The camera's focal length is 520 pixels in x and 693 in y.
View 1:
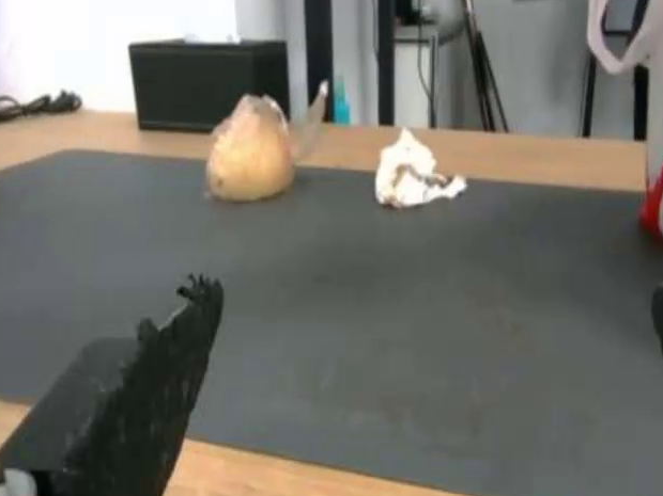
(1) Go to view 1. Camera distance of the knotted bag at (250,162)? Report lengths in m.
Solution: 0.520 metres.
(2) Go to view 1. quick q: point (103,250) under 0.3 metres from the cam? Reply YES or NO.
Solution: NO.
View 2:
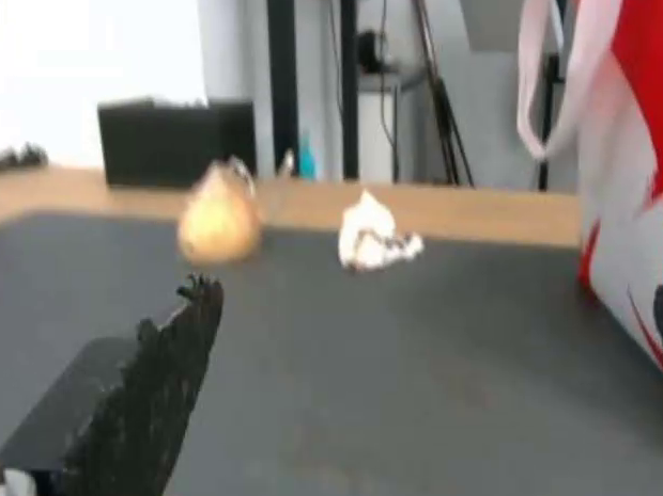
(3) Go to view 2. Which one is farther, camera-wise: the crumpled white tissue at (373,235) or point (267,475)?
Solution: The crumpled white tissue at (373,235).
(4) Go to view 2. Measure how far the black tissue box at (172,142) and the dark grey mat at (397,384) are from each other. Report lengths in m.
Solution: 0.574 metres.
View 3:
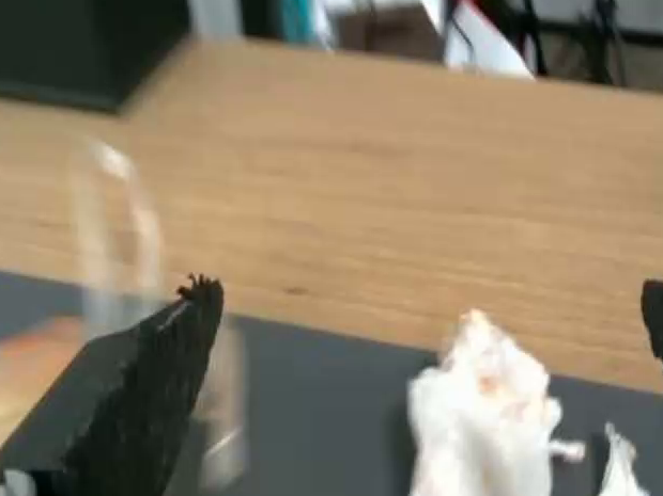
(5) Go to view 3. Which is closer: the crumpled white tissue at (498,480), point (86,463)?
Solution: Point (86,463).
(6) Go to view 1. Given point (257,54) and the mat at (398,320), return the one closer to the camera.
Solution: The mat at (398,320).
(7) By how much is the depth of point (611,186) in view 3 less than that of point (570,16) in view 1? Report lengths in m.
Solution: 2.304 metres.
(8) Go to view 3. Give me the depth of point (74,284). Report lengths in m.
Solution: 0.274 metres.
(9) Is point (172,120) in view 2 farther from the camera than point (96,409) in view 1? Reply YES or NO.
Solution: YES.
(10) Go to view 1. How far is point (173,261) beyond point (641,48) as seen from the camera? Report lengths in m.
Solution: 0.155 metres.
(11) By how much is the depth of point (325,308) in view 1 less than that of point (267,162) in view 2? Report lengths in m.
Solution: 0.796 metres.
